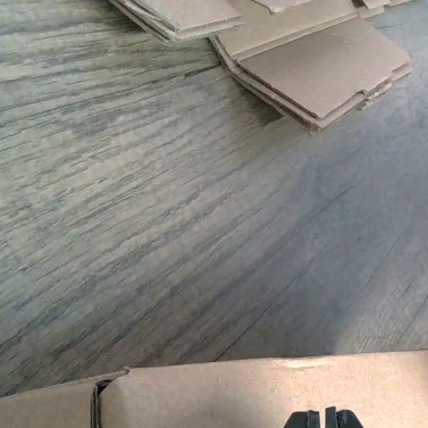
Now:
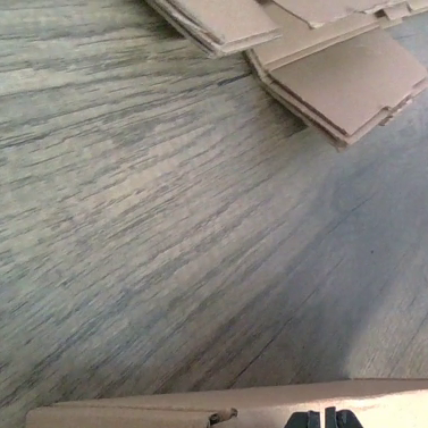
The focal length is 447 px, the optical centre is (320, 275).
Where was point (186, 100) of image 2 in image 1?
[151, 91]
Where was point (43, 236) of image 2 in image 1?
[0, 224]
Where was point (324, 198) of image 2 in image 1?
[304, 185]
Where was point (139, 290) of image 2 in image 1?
[104, 276]
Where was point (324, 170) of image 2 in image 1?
[303, 158]
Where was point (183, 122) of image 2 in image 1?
[147, 112]
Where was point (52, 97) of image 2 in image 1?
[7, 89]
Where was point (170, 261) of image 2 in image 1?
[137, 248]
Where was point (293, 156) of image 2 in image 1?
[268, 144]
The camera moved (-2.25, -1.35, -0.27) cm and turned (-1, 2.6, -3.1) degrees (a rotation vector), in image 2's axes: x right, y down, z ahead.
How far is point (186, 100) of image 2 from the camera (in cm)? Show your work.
In image 1: (151, 91)
Lens distortion: small
Without the rotation = (151, 91) rotated by (1, -2.6, 3.1) degrees = (137, 69)
Disparity in x = 137 - 186 = -49 px
Pixels from centre = 137 - 320 = -183 px
Depth = (focal length · move right - pixels from centre · move ahead) / disparity = (447 · (-2.25) - (-183) · (-0.27)) / (-49) = (-1005.75 - 49.41) / (-49) = -1055.16 / (-49) = 21.5 cm
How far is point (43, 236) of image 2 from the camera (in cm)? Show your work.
In image 1: (0, 224)
Lens distortion: too large to triangulate
Estimated depth ≈ 15.0 cm
